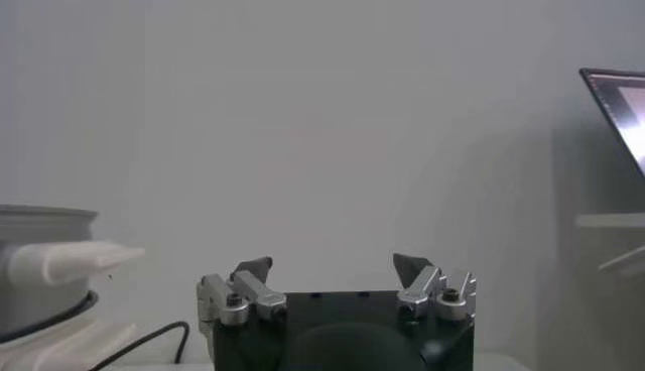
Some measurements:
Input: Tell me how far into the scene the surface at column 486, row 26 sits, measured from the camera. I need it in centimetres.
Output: About 59.1 cm
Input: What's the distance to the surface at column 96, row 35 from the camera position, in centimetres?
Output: About 51.5 cm
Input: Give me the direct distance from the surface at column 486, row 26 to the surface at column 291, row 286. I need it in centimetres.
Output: About 56.4 cm
